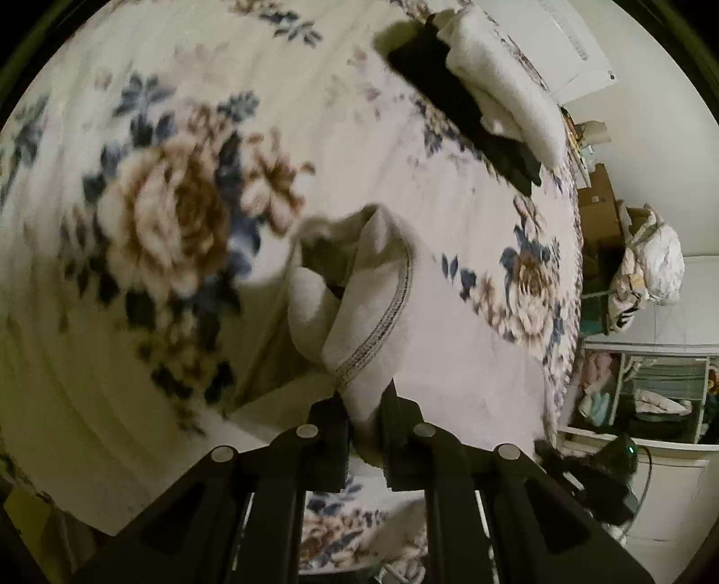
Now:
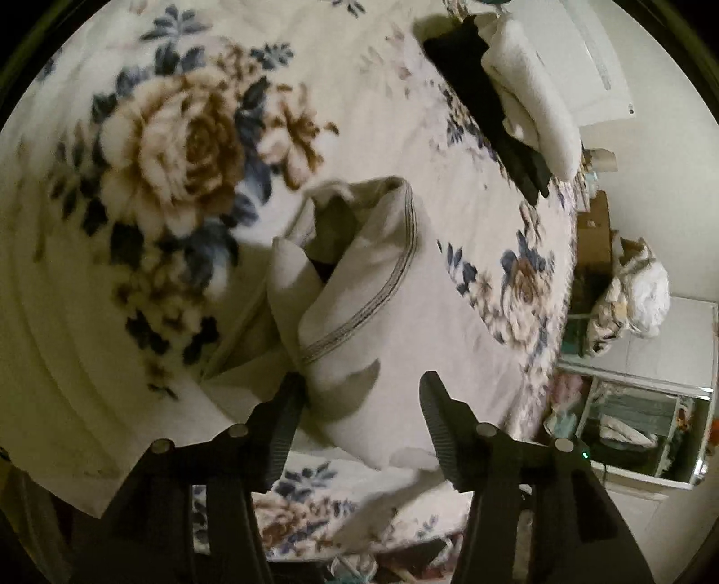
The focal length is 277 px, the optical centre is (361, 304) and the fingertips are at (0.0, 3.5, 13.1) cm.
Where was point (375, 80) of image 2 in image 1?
[343, 108]
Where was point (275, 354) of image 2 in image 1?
[293, 383]
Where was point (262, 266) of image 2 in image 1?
[262, 311]
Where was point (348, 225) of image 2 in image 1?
[337, 263]
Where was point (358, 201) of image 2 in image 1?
[341, 238]
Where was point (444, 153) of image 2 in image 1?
[424, 166]
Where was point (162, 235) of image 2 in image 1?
[170, 296]
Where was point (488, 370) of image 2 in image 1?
[508, 369]
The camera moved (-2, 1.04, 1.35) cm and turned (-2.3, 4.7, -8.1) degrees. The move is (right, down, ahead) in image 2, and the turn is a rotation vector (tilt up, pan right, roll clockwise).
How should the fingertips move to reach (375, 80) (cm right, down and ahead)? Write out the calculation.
In image 1: (343, 108)
Lens distortion: too large to triangulate
Depth ≈ 18.8 cm
Right of the camera ≈ 1.3 cm
Down from the camera ≈ -20.2 cm
Offset = (right, down, depth) - fingertips = (1.3, -20.2, 18.8) - (0.0, 3.5, 13.1) = (1.3, -23.7, 5.7) cm
Between the fingers? no
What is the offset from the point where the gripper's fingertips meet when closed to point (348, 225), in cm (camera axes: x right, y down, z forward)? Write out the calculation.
In image 1: (337, 263)
Lens distortion: small
Corrected for the turn = (337, 263) rotated by (2.3, -4.7, 8.1) degrees = (321, 246)
Parallax in x = 321 - 348 = -27 px
Pixels from centre = 321 - 361 = -40 px
Depth = (focal length · move right - pixels from centre · move ahead) / parallax = (277 · (-2) - (-40) · 1.35) / (-27) = (-554 - (-54)) / (-27) = -500 / (-27) = 18.5 cm
Right of the camera = (x - centre x) · depth / focal length = (348 - 361) · 18.5 / 277 = -0.9 cm
Down from the camera = (y - centre y) · depth / focal length = (225 - 304) · 18.5 / 277 = -5.3 cm
Offset = (right, down, depth) - fingertips = (-0.9, -5.3, 18.5) - (0.0, 3.5, 13.1) = (-0.9, -8.8, 5.4) cm
Between the fingers? no
